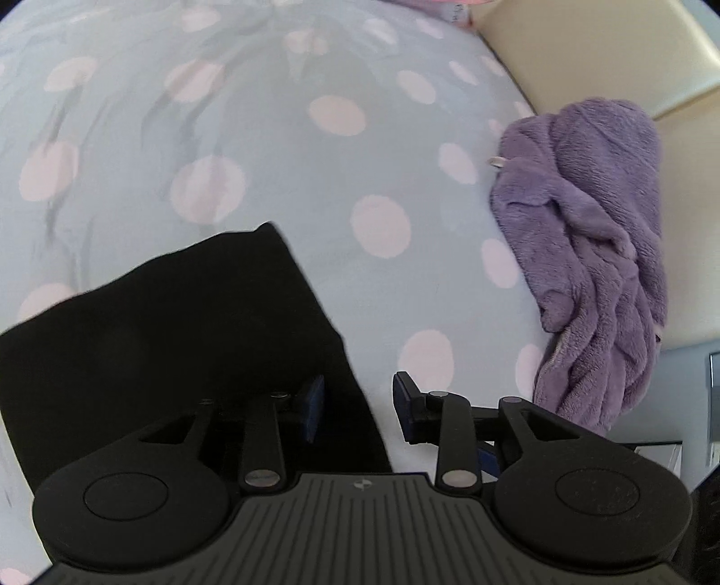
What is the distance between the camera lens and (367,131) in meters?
0.35

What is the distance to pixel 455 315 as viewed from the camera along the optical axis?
0.34m

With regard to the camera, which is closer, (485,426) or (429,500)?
(429,500)

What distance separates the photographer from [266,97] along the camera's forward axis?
29.8cm

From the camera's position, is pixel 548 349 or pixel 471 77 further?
pixel 471 77

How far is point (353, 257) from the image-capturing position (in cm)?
30.0

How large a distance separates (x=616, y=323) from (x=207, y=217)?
0.49 m

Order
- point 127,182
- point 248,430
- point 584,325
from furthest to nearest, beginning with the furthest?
point 584,325, point 127,182, point 248,430

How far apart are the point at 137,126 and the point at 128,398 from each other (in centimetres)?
23.6

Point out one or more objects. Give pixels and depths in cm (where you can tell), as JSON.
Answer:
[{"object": "black garment", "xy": [157, 341]}, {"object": "purple fleece garment", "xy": [593, 251], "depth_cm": 40.8}]

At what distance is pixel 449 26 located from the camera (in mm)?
585

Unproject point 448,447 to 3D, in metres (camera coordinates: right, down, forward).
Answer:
(0.020, 0.034, 0.070)

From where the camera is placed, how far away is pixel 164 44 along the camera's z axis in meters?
0.25

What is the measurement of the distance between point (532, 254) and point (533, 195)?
0.08 m

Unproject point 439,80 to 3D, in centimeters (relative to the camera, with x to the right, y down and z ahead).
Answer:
(12.8, -36.5, 46.5)

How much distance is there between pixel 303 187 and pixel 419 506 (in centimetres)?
28.6

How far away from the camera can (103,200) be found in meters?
0.20

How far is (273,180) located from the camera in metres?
0.28
